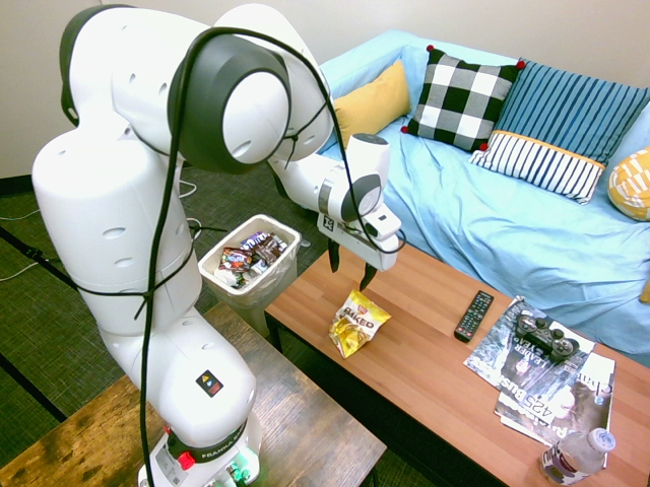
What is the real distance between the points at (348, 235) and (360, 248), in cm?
3.6
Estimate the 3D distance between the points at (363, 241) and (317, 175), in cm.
20.3
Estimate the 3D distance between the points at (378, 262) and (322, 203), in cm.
20.1
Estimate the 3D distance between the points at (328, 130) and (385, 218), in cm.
32.4
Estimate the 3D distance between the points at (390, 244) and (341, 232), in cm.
12.3
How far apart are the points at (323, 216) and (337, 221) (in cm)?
4.1
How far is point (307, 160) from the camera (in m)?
0.698
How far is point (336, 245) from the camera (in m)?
0.900
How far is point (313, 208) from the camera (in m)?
0.710
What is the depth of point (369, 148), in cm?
69.3
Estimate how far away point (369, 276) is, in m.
0.867
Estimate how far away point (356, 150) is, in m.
0.693
